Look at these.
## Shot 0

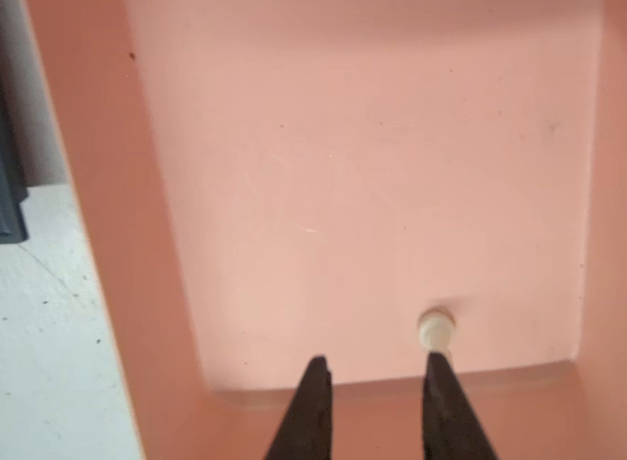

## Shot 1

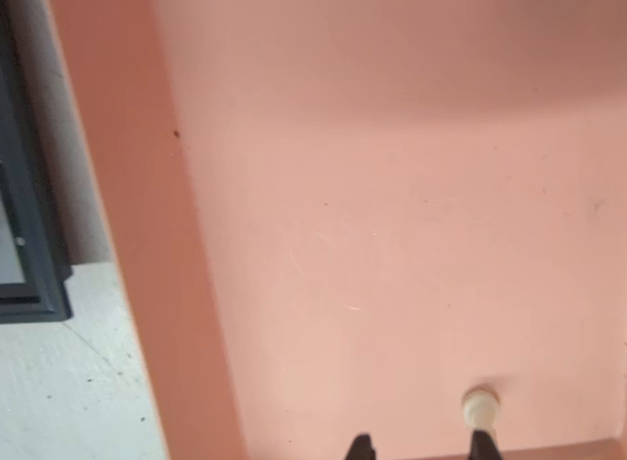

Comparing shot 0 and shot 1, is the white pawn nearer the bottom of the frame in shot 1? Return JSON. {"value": "yes"}
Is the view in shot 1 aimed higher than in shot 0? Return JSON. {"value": "yes"}
